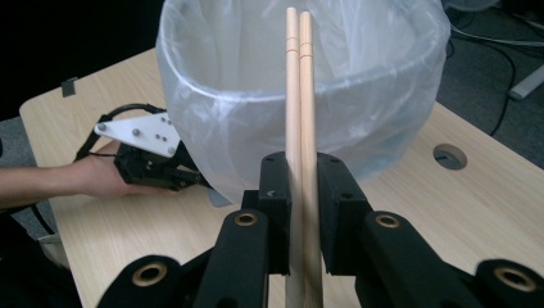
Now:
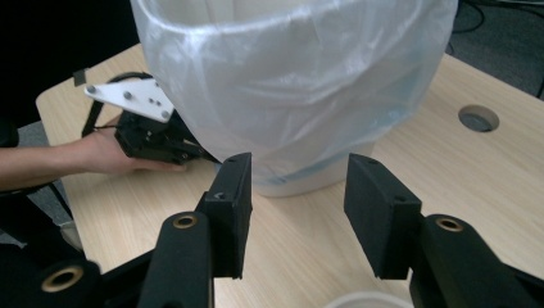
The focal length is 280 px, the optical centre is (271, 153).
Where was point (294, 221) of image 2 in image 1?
hidden
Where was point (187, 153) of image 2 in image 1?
[185, 181]
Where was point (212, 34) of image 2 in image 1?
[239, 102]
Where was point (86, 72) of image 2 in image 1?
[75, 82]
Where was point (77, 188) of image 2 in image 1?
[65, 206]
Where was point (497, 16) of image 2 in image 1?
[464, 49]
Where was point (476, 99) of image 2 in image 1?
[448, 138]
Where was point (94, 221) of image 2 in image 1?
[83, 241]
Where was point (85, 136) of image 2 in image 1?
[80, 159]
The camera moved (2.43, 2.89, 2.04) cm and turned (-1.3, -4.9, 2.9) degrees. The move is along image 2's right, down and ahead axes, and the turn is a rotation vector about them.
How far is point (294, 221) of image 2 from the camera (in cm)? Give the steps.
Same point in image 1: hidden, so can't triangulate
Estimated depth ≈ 33.3 cm
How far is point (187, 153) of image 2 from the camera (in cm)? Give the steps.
Same point in image 1: (185, 181)
Lens distortion: small
With the camera's turn undone = (185, 181) rotated by (1.3, 4.9, -2.9) degrees = (212, 178)
Disparity in x = 212 - 187 = 25 px
Pixels from centre = 212 - 271 = -59 px
Depth = (focal length × move right - pixels from centre × move ahead) / disparity = (280 × 2.43 - (-59) × 2.04) / 25 = (680.4 - (-120.36)) / 25 = 800.76 / 25 = 32.0 cm
